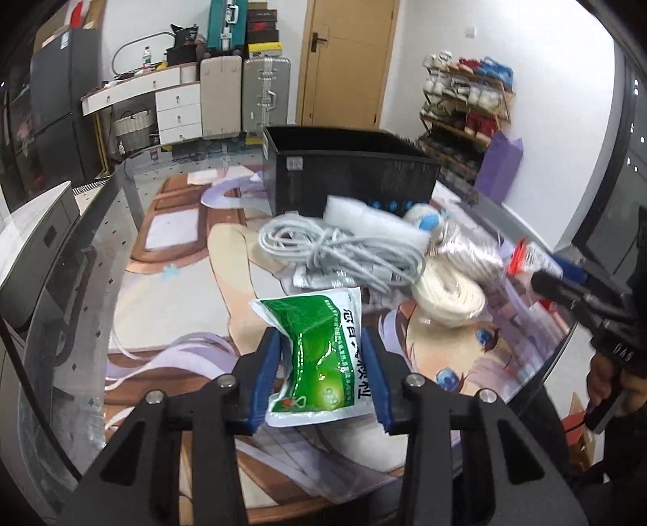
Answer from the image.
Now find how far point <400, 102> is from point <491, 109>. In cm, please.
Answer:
133.0 cm
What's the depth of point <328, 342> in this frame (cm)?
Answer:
11.3 cm
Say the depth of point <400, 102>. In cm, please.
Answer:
206.4 cm
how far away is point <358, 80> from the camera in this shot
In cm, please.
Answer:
198.4 cm
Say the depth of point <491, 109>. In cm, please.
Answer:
99.2 cm
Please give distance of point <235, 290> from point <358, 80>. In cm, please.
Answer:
268.8 cm
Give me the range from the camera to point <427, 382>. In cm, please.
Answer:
7.6 cm
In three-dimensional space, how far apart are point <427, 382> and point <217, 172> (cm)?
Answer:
35.7 cm
